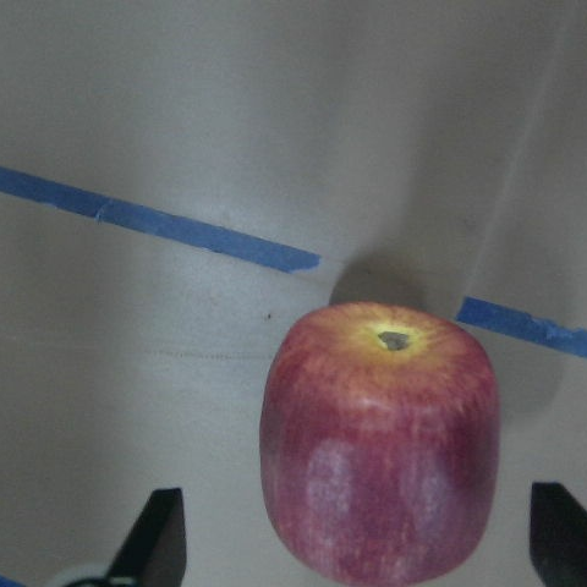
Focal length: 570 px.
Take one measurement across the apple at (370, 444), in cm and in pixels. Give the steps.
True span ≈ 6.8 cm
Opposite edges: (259, 444), (498, 444)
Span in pixels = 498 - 259 = 239 px
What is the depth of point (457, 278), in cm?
19.0
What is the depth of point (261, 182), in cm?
19.2
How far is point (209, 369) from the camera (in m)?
0.227
